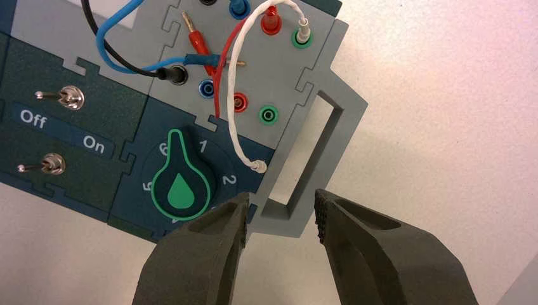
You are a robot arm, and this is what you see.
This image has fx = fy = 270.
Seen from the camera, does reaching the green knob at (184, 180) from its right put the hand between the red plug at (271, 21) and the green knob at (184, 180)?
A. no B. yes
Answer: B. yes
Scanning the image from left to right, is the green knob at (184, 180) passed before the red plug at (271, 21)?
A. no B. yes
Answer: B. yes
